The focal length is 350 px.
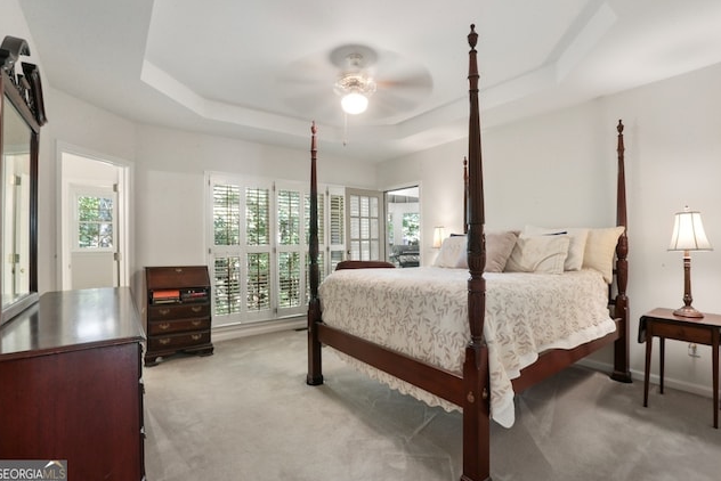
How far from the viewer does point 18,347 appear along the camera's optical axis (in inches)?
37.0

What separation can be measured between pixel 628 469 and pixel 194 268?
12.9 feet

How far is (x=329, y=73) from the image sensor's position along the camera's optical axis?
306 centimetres

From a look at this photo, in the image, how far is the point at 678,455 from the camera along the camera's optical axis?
187 centimetres

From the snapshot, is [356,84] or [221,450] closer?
[221,450]

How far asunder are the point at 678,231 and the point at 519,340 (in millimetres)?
1611

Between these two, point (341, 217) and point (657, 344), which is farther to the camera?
point (341, 217)

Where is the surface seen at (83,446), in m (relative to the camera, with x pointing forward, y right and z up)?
(1.00, -0.79, -0.59)

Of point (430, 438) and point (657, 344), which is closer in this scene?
point (430, 438)

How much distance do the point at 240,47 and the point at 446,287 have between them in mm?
2291

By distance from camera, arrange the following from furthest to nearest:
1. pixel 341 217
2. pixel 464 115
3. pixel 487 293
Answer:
1. pixel 341 217
2. pixel 464 115
3. pixel 487 293

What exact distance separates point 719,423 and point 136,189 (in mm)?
5223

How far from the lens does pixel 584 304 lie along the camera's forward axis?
251 centimetres

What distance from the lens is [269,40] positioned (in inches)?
99.2

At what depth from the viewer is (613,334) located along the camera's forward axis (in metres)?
2.81

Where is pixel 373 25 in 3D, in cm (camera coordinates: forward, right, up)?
(236, 9, 145)

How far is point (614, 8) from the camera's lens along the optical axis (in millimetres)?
1954

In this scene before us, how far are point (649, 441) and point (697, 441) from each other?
0.27 metres

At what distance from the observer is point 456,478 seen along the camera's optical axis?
1.72m

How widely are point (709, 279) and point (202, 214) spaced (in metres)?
4.83

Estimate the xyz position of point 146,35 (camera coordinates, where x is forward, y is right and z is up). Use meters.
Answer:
(2.18, -1.34, 1.28)

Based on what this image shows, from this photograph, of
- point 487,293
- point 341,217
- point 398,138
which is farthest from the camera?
point 341,217

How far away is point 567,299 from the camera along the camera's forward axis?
2.33 m
